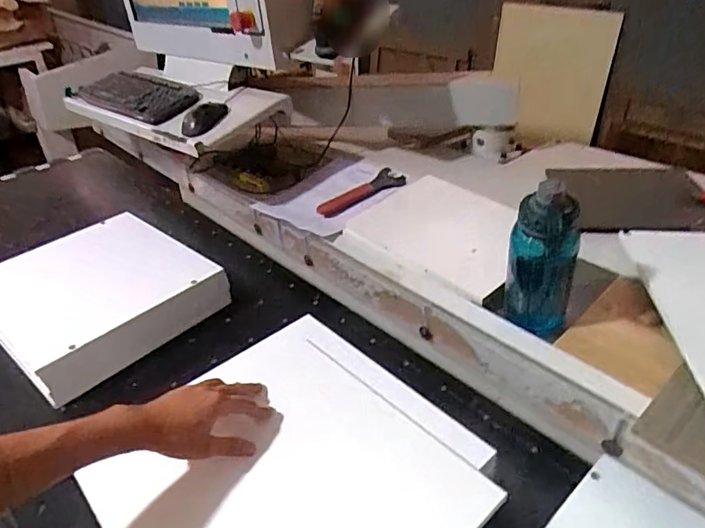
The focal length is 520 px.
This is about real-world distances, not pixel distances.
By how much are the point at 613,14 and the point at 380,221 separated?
6.798 ft

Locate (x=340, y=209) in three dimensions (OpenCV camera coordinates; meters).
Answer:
(-0.025, -0.117, 1.117)

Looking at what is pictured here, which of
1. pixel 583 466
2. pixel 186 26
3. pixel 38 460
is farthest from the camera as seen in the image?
pixel 186 26

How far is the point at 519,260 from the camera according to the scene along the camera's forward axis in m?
0.721

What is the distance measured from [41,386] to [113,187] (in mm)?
974

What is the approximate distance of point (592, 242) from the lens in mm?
871

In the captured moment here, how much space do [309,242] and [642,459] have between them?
0.636 meters

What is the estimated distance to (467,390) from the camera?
0.804 m

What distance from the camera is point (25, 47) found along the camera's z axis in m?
2.186

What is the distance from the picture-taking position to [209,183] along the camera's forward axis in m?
1.236

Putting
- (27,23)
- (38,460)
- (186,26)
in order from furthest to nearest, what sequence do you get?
1. (27,23)
2. (186,26)
3. (38,460)

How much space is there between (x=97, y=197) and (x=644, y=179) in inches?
60.31

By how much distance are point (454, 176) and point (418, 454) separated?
77.5 cm

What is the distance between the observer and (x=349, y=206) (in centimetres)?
112.0

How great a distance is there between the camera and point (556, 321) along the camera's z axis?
0.755 meters

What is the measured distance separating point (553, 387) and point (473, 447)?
5.31 inches

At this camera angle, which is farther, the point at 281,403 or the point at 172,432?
the point at 281,403

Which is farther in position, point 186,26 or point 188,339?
point 186,26

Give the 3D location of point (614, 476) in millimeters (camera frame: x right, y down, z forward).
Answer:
(332, 269, 651)

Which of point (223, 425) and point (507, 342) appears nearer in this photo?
point (223, 425)

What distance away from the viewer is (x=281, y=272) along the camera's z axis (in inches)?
44.77

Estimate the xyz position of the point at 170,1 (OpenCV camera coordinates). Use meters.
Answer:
(-0.431, -0.623, 1.228)

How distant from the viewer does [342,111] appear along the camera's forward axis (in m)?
1.538
